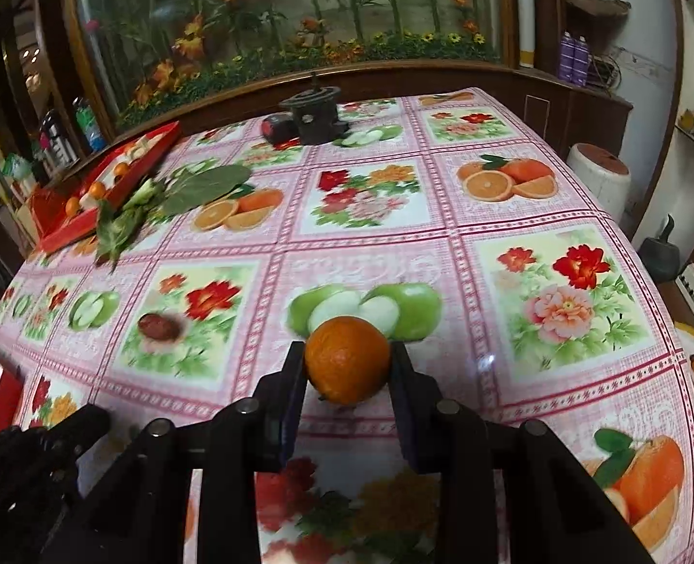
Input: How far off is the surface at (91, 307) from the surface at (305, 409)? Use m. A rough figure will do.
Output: approximately 0.23 m
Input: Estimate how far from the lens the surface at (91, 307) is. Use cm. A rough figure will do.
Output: approximately 20 cm
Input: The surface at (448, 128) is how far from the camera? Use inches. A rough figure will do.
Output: approximately 12 in
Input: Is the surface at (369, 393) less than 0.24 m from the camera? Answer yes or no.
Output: yes
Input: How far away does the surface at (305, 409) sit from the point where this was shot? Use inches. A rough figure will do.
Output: approximately 5 in
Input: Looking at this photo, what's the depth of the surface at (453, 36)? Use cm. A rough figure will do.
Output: approximately 79 cm
